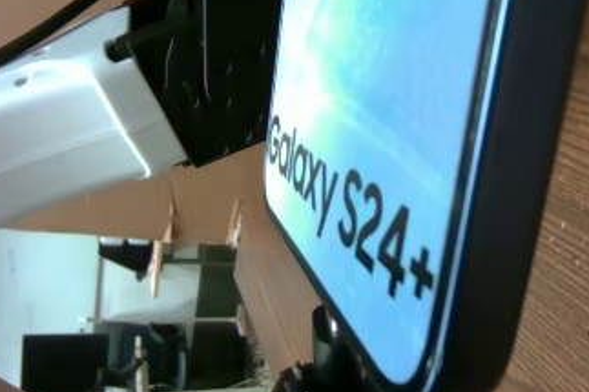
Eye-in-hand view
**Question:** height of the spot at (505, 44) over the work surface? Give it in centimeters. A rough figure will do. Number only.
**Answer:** 17

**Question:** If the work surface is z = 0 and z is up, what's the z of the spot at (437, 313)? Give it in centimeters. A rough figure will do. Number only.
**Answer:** 17

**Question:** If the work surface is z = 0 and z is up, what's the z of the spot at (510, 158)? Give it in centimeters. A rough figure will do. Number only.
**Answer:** 17

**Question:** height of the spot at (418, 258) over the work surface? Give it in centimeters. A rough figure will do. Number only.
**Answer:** 17

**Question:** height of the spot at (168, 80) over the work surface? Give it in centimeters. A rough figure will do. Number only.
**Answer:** 18

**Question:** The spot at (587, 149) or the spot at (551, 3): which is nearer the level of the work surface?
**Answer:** spot at (587, 149)

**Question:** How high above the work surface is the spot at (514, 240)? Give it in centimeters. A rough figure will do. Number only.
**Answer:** 17

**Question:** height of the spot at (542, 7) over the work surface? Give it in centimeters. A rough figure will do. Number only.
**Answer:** 17

